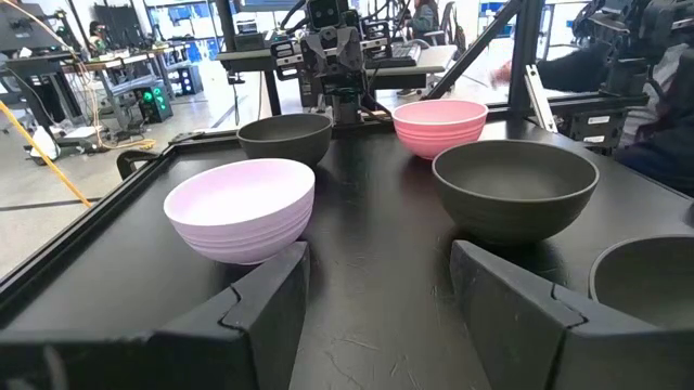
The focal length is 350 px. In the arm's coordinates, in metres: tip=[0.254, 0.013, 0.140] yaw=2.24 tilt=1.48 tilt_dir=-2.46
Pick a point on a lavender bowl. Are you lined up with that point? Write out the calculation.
Lavender bowl: at (241, 209)
Where the gripper would land if lowered vertically: below the picture
Offset right in the picture ≈ -0.153 m
Offset up in the picture ≈ 0.280 m
Picture right, in the arm's axes = (cos(yaw), sin(yaw)) = (cos(2.24), sin(2.24)) = (-0.620, 0.784)
Picture up, in the arm's axes = (-sin(yaw), cos(yaw)) = (-0.784, -0.620)
Move = offset right × picture right + offset up × picture up = -0.153 × (-0.620, 0.784) + 0.280 × (-0.784, -0.620) = (-0.125, -0.294) m
Goal = tip + move = (0.254, 0.013) + (-0.125, -0.294) = (0.129, -0.281) m
Distance to move = √((-0.125)² + (-0.294)²) = 0.319 m
Lined up (within 0.02 m)? 0.319 ≥ 0.02, so no
